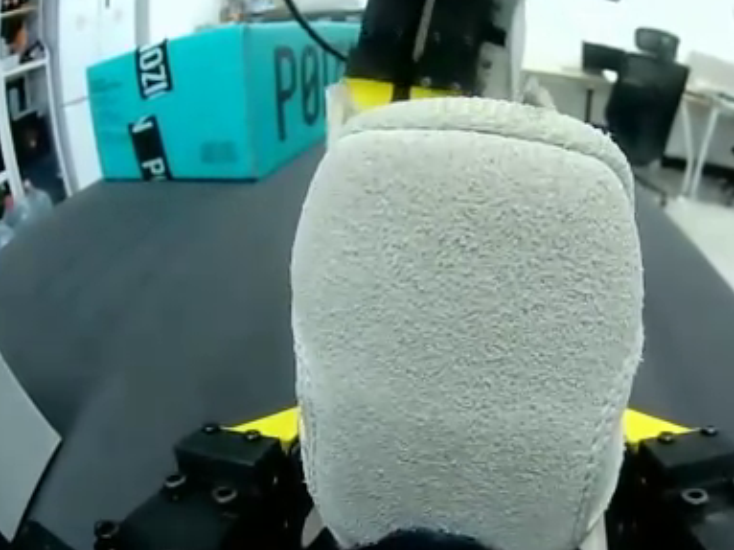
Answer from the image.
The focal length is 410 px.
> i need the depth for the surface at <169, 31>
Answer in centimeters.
272.7 centimeters
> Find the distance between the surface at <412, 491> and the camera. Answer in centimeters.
6.2 centimeters
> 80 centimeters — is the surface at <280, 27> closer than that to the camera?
yes
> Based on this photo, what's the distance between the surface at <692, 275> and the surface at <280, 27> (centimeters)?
44.4 centimeters
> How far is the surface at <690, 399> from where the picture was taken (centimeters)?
13.3 centimeters
